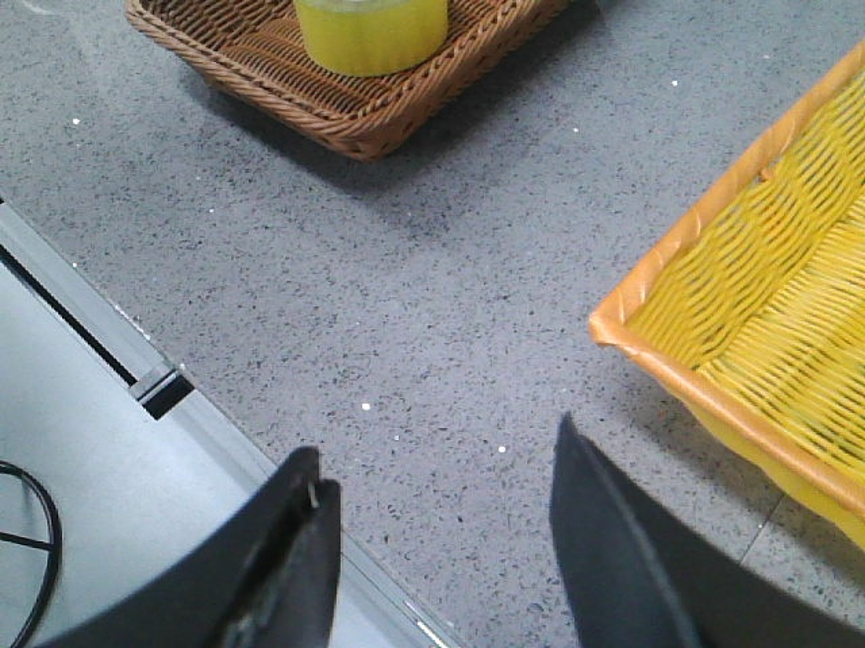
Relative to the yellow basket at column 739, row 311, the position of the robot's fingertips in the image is lower.
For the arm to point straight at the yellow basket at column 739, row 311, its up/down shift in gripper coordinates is 4.6cm down.
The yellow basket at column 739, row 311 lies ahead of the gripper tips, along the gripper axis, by 21.1cm.
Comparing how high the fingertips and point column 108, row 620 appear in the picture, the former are higher.
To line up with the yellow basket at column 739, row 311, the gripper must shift right.
